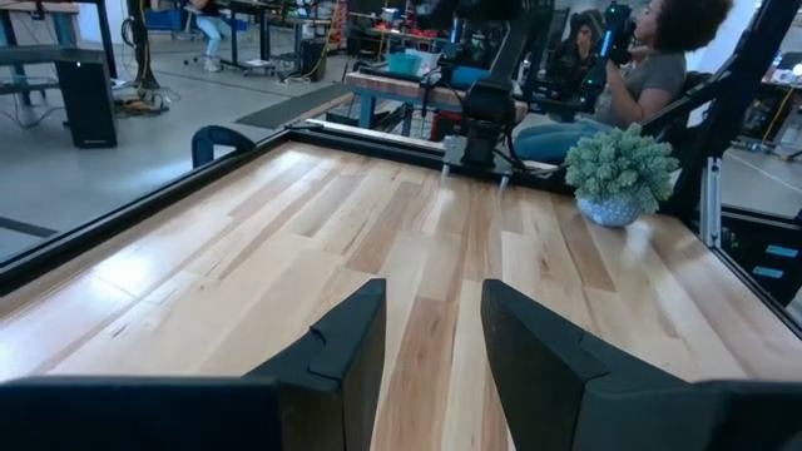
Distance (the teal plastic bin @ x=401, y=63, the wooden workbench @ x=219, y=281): 72.0 inches.
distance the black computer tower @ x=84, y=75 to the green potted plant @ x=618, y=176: 134.4 inches.
